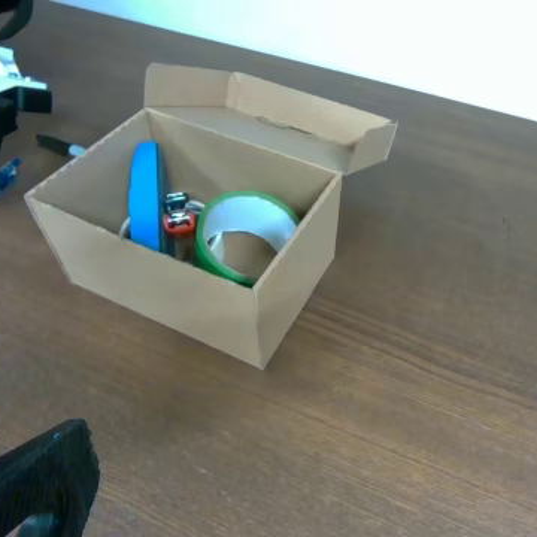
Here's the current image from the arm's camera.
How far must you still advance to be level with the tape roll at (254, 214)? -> 327 mm.
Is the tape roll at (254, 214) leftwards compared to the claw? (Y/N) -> Y.
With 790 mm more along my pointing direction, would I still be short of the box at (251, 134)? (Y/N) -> N.
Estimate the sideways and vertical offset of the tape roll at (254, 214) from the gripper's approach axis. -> Left 69 mm, then down 61 mm.
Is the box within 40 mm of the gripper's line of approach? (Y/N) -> N.
